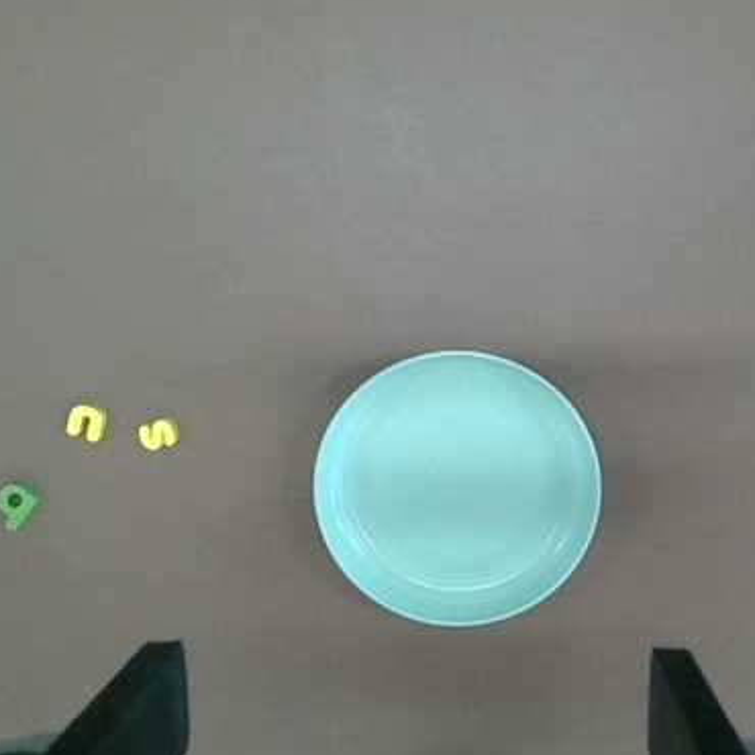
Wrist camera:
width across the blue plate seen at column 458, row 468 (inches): 8
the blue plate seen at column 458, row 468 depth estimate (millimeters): 565
